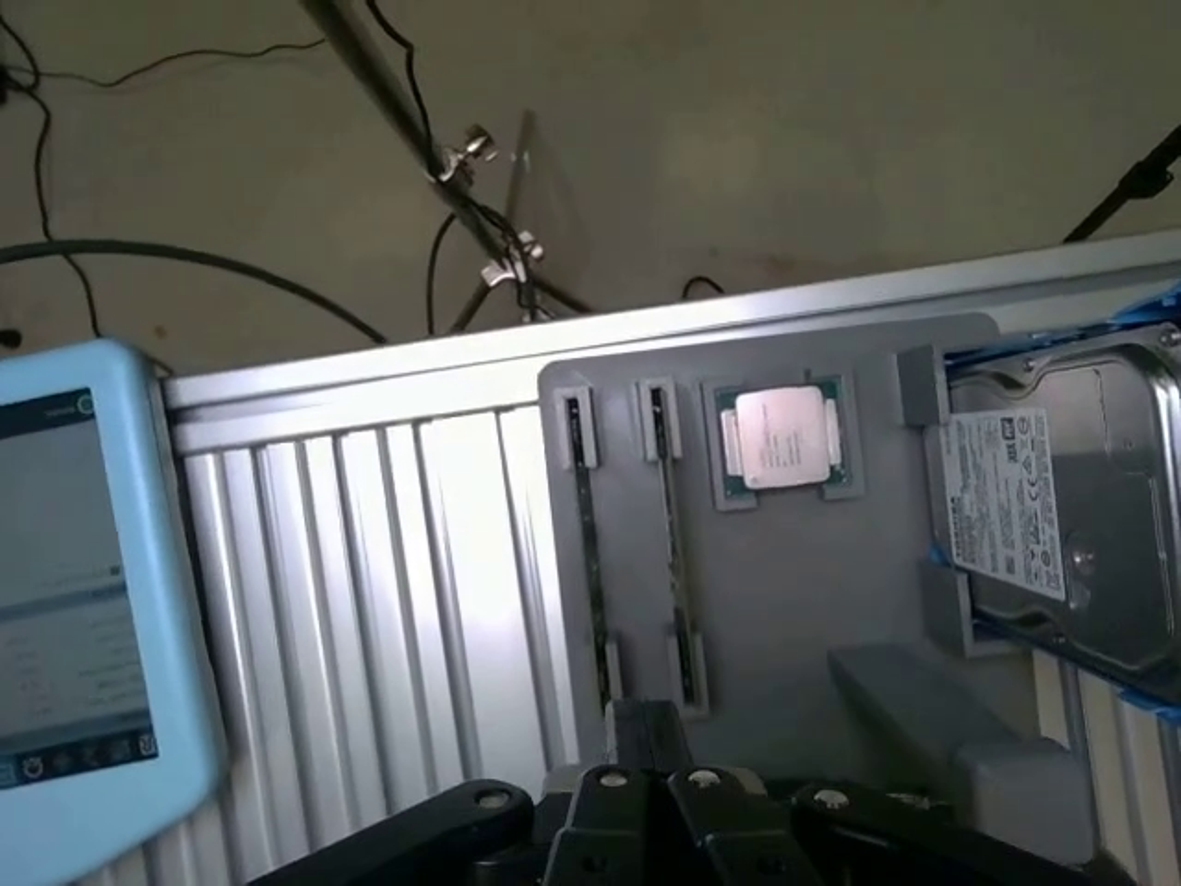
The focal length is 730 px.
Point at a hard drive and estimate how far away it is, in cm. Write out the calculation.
Location: (1050, 519)
Edges: (1060, 346), (1060, 654)
Size in pixels = 654 - 346 = 308 px
Physical size ≈ 10.1 cm
Distance = focal length × physical size / size in pixels = 730 × 10.1 / 308 = 23.9 cm
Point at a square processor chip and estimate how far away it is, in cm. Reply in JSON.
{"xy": [783, 440], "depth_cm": 31.2}
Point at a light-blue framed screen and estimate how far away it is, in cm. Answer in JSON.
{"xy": [76, 554], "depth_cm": 31.3}
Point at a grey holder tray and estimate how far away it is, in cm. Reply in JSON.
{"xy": [794, 608], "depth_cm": 32.5}
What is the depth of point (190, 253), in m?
0.461
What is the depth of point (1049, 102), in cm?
114.4
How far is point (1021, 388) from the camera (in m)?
0.238
